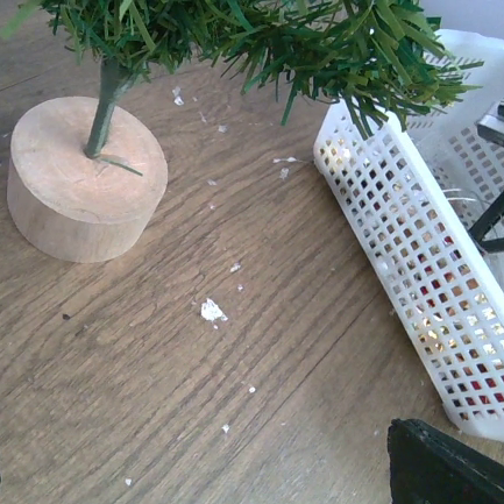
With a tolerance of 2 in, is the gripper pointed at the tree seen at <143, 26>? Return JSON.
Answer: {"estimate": false}
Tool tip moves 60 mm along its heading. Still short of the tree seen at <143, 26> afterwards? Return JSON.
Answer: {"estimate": true}
